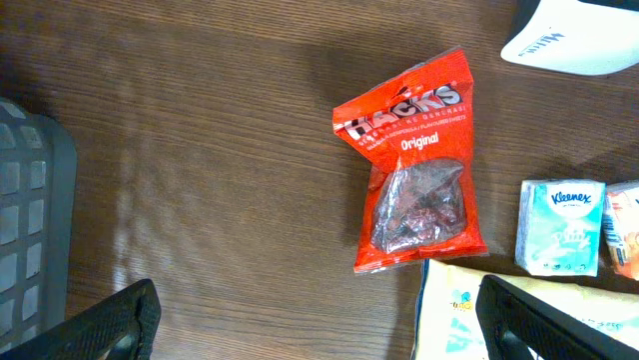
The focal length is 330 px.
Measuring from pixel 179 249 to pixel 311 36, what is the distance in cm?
22.5

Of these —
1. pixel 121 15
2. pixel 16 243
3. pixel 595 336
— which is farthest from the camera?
pixel 121 15

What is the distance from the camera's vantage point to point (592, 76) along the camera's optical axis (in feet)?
0.851

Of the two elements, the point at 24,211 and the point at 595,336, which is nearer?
the point at 595,336

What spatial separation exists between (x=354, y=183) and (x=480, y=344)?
0.535 feet

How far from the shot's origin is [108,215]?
0.302 m

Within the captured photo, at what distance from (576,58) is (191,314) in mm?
386

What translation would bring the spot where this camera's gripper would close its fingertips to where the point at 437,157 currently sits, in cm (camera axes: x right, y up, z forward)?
(8.4, 5.0, 13.4)

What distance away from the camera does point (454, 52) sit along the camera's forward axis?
0.776 feet

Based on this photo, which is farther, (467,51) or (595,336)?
(467,51)

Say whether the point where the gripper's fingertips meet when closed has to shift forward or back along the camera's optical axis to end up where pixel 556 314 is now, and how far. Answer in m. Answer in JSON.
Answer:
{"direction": "back", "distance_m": 0.023}

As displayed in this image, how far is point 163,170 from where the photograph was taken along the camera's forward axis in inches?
11.55

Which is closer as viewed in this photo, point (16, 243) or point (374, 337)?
point (16, 243)

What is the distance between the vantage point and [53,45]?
286 mm

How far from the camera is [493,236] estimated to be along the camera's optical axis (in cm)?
28.0

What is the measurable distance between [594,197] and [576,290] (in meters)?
0.077

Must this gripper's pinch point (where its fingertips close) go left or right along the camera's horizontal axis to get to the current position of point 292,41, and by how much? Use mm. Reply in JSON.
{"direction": "left", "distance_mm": 23}

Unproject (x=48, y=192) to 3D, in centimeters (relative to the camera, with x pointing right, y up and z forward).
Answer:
(-22.5, -1.0, 26.5)

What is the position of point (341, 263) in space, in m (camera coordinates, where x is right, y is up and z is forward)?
(0.020, -0.075, 0.293)

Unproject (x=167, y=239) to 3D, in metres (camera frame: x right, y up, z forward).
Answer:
(-0.143, -0.055, 0.301)

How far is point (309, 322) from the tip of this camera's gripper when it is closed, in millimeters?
229

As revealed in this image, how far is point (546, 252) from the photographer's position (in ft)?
0.823

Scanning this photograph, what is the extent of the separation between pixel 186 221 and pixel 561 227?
31.3cm

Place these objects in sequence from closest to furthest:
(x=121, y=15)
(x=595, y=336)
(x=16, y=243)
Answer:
(x=595, y=336) < (x=16, y=243) < (x=121, y=15)

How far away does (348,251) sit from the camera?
0.291 meters

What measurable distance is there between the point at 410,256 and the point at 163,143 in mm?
235

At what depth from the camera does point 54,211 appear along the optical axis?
0.279m
